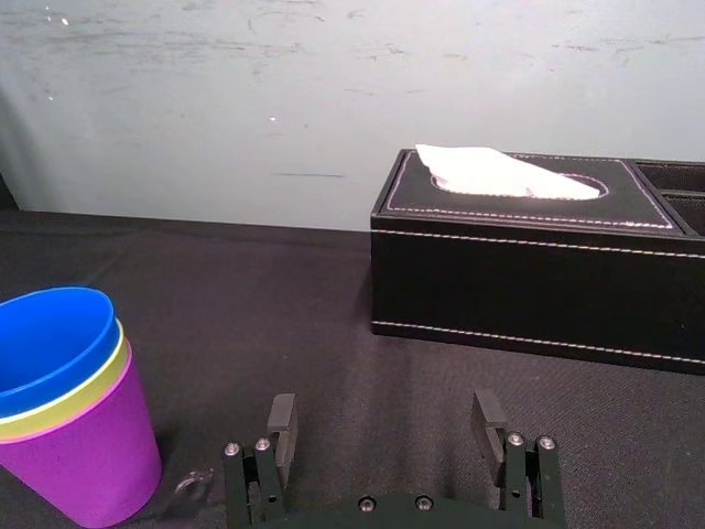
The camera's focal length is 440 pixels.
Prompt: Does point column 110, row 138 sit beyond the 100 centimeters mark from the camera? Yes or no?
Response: no

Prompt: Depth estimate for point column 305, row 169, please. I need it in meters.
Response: 0.695 meters

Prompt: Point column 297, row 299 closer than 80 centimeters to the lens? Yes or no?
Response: yes

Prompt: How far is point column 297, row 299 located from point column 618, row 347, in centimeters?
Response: 22.8 centimeters

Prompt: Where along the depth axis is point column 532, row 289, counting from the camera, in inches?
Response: 10.3 inches

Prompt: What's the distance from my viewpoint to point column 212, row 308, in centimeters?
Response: 34.5 centimeters

